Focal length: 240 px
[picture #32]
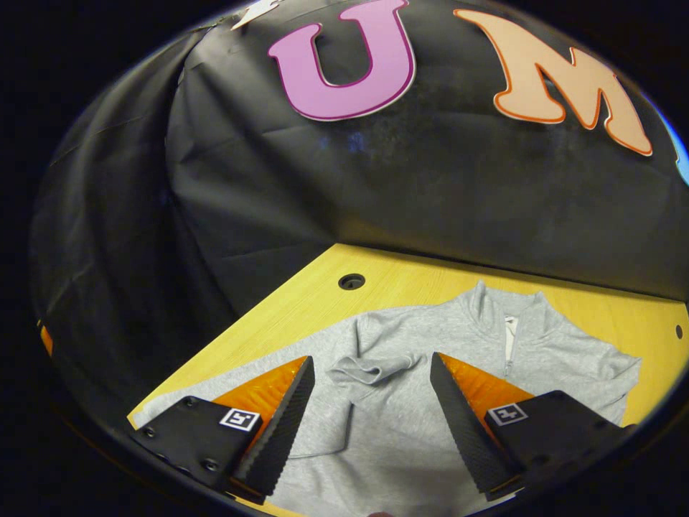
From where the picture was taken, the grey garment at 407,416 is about 0.201 metres away.
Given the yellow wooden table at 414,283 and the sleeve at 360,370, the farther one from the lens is the yellow wooden table.
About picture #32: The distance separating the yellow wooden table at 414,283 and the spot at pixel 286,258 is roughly 0.374 metres.
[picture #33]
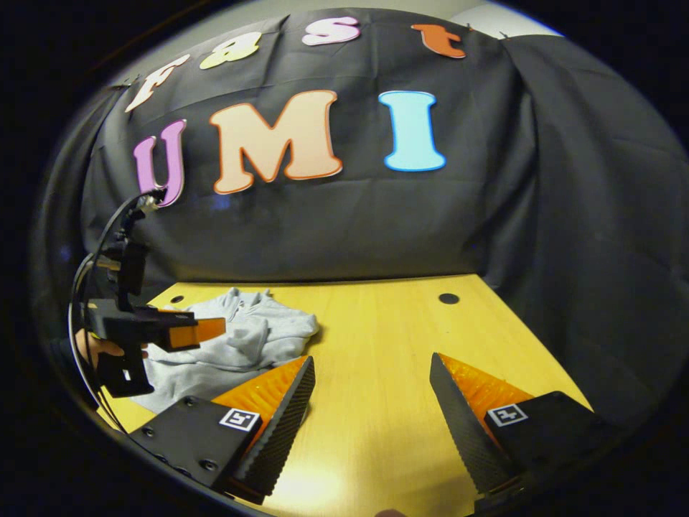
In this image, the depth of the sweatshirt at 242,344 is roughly 0.344 metres.
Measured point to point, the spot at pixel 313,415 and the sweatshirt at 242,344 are 0.178 metres apart.
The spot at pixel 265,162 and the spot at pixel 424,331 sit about 0.647 metres from each other.
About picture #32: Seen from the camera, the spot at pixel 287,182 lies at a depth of 0.494 metres.
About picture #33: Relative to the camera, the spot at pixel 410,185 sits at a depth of 0.602 metres.
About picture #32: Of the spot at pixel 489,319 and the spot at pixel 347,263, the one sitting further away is the spot at pixel 347,263.
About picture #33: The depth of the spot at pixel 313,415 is 0.269 metres.
